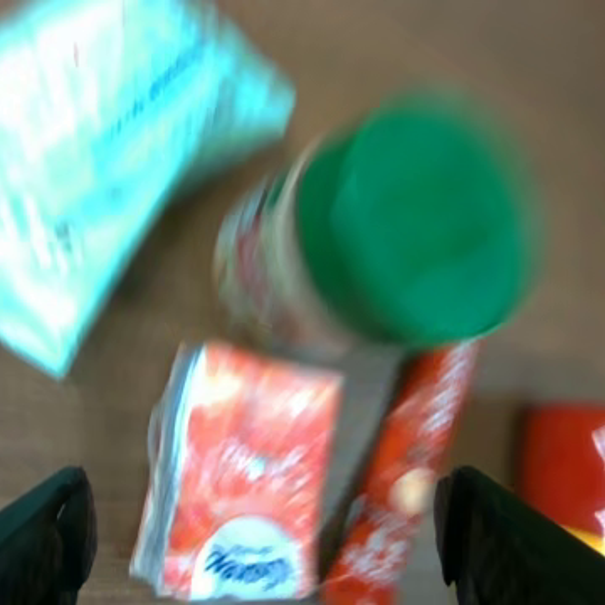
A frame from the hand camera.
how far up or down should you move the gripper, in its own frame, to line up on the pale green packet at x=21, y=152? 44 mm up.
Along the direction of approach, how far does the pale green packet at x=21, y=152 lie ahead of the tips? 83 mm.
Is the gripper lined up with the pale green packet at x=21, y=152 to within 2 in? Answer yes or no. No.
